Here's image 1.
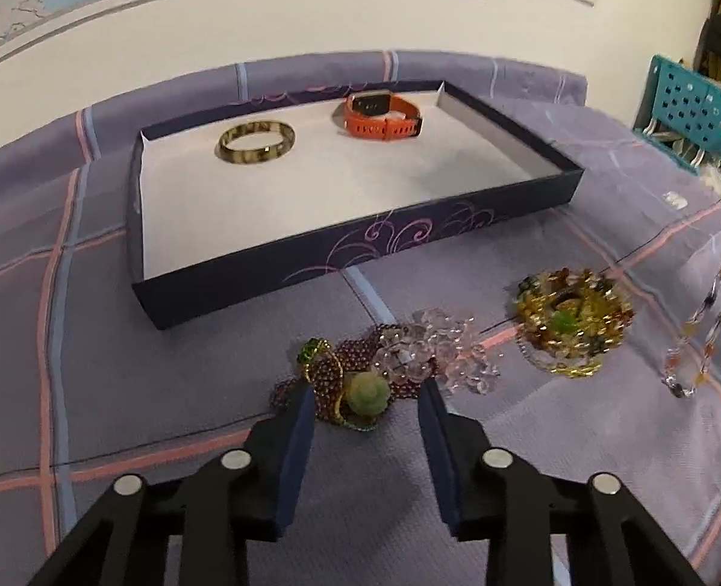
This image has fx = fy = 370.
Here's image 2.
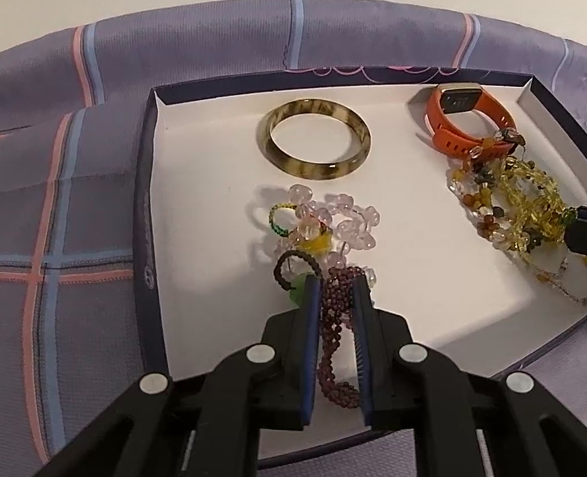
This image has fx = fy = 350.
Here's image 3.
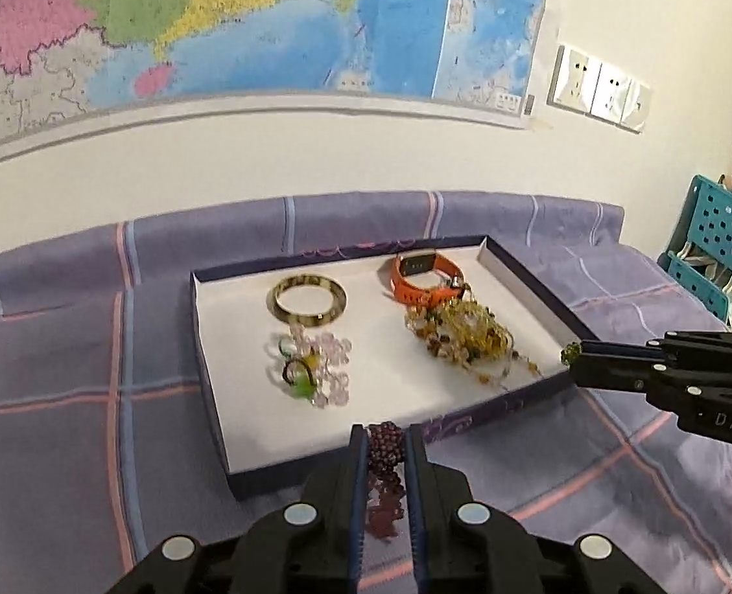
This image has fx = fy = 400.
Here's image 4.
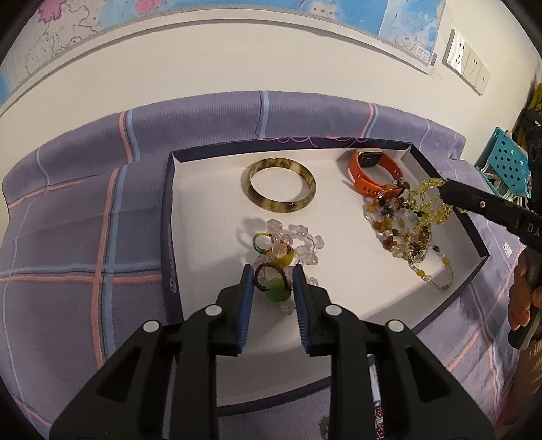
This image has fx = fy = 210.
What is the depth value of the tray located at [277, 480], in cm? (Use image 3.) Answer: Relative to the camera, the tray located at [277, 480] sits at a depth of 19.0 centimetres.
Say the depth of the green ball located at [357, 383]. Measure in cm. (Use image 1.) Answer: The camera depth at the green ball located at [357, 383] is 13.4 centimetres.
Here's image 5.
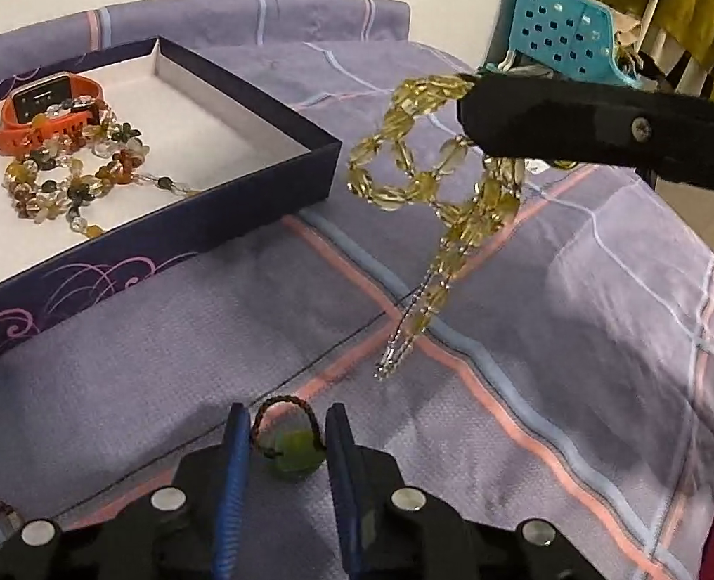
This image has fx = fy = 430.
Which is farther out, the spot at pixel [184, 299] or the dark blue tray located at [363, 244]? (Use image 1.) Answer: Of the spot at pixel [184, 299] and the dark blue tray located at [363, 244], the camera is farther from the dark blue tray located at [363, 244].
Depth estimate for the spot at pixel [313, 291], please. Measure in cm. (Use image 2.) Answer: The depth of the spot at pixel [313, 291] is 11.3 centimetres.
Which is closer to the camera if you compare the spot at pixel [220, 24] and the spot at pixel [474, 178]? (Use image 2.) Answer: Of the spot at pixel [220, 24] and the spot at pixel [474, 178], the camera is closer to the spot at pixel [474, 178].
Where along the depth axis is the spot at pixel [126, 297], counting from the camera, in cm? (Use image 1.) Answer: The spot at pixel [126, 297] appears at a camera distance of 16.6 centimetres.
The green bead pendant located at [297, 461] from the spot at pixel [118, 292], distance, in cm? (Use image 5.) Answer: The direct distance between the green bead pendant located at [297, 461] and the spot at pixel [118, 292] works out to 9.0 centimetres.
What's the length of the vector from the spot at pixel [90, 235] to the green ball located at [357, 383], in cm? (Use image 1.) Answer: The segment joining the spot at pixel [90, 235] and the green ball located at [357, 383] has a length of 20.2 centimetres.
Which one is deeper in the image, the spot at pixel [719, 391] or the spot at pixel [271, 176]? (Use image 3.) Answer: Of the spot at pixel [271, 176] and the spot at pixel [719, 391], the camera is farther from the spot at pixel [271, 176].
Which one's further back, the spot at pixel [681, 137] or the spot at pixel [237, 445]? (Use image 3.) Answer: Ranking the spot at pixel [681, 137] and the spot at pixel [237, 445] by depth, the farther comes out as the spot at pixel [681, 137].
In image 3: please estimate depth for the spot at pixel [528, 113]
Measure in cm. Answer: The estimated depth of the spot at pixel [528, 113] from the camera is 44.6 centimetres.
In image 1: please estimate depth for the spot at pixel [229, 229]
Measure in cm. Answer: The spot at pixel [229, 229] lies at roughly 20.2 centimetres from the camera.
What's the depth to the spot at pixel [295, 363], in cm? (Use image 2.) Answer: The camera depth at the spot at pixel [295, 363] is 8.3 centimetres.
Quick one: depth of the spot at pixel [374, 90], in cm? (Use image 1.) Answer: Looking through the camera, the spot at pixel [374, 90] is about 31.1 centimetres away.
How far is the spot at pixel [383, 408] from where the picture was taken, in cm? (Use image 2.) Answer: Looking through the camera, the spot at pixel [383, 408] is about 6.9 centimetres away.
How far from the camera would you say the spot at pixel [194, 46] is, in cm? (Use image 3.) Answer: The distance between the lens and the spot at pixel [194, 46] is 27.4 centimetres.
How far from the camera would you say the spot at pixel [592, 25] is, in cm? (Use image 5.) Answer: Along the camera's viewing axis, the spot at pixel [592, 25] is 60.0 centimetres out.
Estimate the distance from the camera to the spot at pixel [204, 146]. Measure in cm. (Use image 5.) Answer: The spot at pixel [204, 146] is at a depth of 21.4 centimetres.
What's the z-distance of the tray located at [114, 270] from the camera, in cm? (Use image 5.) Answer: The depth of the tray located at [114, 270] is 13.3 centimetres.
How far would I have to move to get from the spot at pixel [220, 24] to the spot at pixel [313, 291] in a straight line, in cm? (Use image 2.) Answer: distance from the spot at pixel [220, 24] to the spot at pixel [313, 291] is roughly 21.0 centimetres
